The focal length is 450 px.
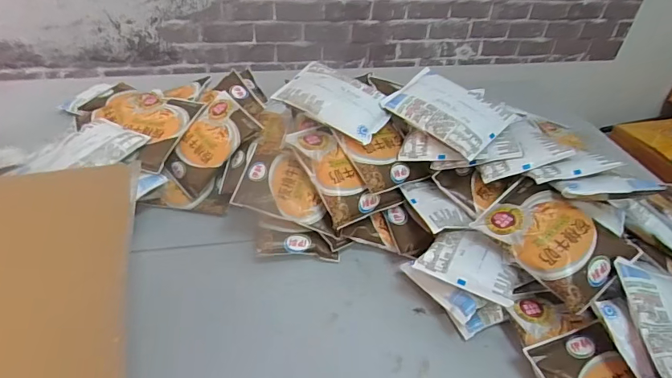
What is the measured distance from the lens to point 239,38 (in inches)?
40.73

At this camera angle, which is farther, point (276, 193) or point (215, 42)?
point (215, 42)

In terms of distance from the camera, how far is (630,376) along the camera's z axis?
0.40 meters

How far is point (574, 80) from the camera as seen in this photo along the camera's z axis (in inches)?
52.82

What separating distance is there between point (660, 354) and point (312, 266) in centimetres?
33.8

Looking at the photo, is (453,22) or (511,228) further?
(453,22)

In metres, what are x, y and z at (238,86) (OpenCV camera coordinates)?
(-0.139, -0.146, 0.638)

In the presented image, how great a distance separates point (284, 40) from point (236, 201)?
0.67 metres

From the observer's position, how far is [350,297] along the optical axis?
0.49m

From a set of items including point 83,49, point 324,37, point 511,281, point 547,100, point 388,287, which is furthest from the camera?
point 547,100

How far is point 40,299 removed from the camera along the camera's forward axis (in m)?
0.34

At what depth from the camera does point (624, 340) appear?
0.40 meters

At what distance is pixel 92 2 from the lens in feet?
2.95

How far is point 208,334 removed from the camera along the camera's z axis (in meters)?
0.45

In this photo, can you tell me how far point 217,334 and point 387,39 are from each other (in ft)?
2.95

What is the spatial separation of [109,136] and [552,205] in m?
0.53

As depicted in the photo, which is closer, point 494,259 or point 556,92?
point 494,259

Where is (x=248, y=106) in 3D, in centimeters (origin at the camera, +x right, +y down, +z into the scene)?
(-12.0, -11.3, 61.7)

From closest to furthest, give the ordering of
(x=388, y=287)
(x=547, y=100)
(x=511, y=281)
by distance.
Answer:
(x=511, y=281), (x=388, y=287), (x=547, y=100)

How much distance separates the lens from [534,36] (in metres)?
1.27

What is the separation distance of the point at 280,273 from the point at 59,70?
784mm

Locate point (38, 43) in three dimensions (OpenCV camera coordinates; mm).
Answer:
(-616, -302, 929)

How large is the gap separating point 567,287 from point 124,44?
37.87 inches
